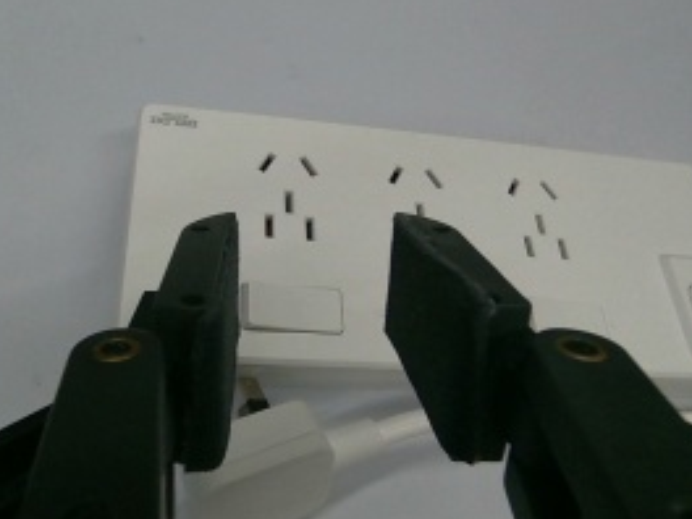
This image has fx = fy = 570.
- From the viewpoint of this shot, is the strip at pixel (478,208) under 10 centimeters away?
A) Yes
B) No
- B) No
- The white plug at pixel (260,478) — depth?
A) 9.2 centimeters
B) 13.3 centimeters
- B) 13.3 centimeters
- Pixel (509,268) and pixel (255,517): which one is nearer to the camera?
A) pixel (255,517)
B) pixel (509,268)
- A) pixel (255,517)
- From the camera's point of view, is pixel (360,368) more than 7 centimeters away?
A) No
B) Yes
- B) Yes
- Give an estimate of the distance between the white plug at pixel (260,478) and the strip at pixel (478,208).
A) 17.2 centimeters
B) 7.4 centimeters
C) 11.3 centimeters
- C) 11.3 centimeters
- distance camera pixel (200,425)
A) 3.7 centimeters
B) 0.9 centimeters
C) 7.7 centimeters
D) 1.8 centimeters
- C) 7.7 centimeters
